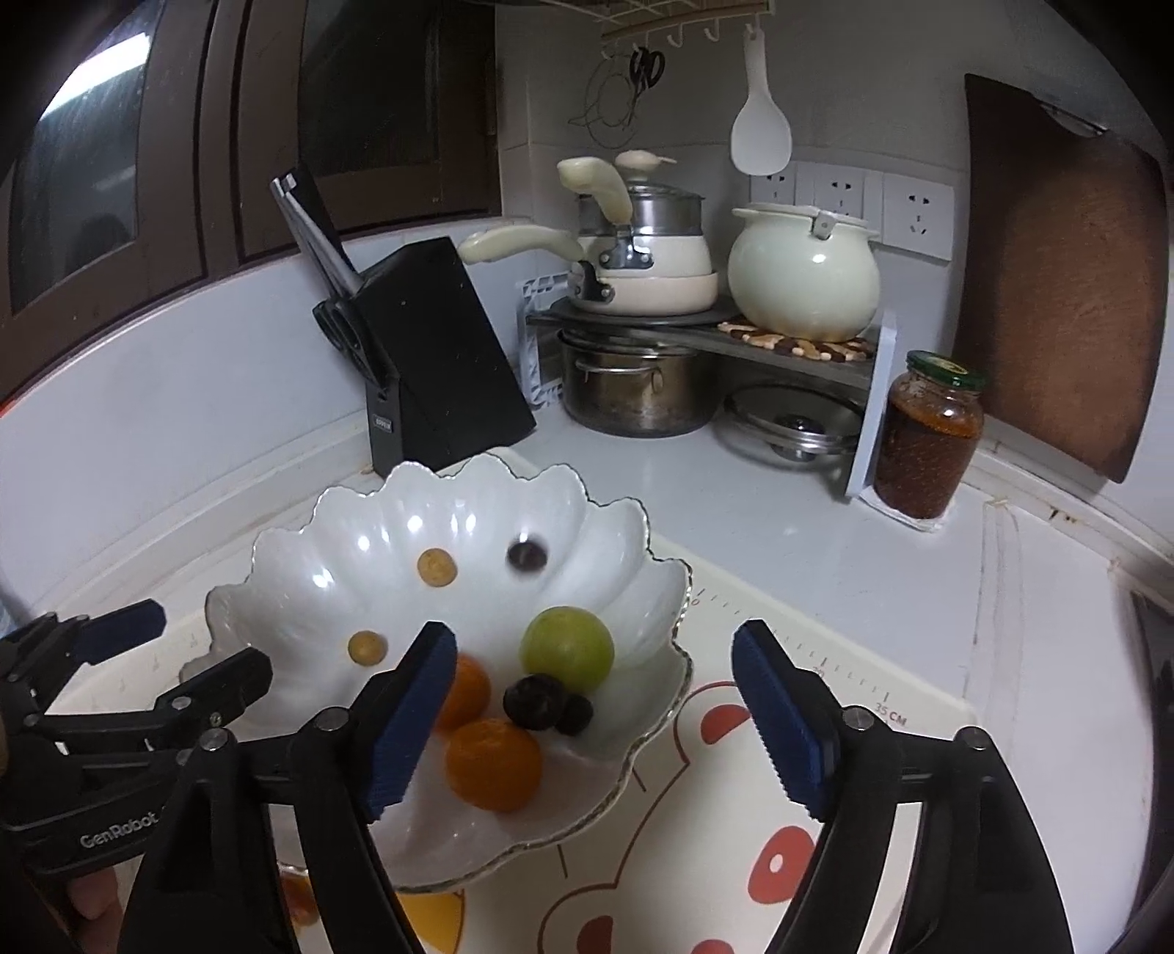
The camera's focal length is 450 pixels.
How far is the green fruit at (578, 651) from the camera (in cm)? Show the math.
Physical size: about 4.6 cm
Edge pixels: (527, 628), (611, 666)
Size in pixels = sqrt((611 - 527)^2 + (666 - 628)^2) = 92 px
Depth = focal length * physical size / size in pixels = 450 * 4.6 / 92 = 22.5 cm
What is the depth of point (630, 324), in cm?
42.8
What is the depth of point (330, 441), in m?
0.428
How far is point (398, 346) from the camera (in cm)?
33.9
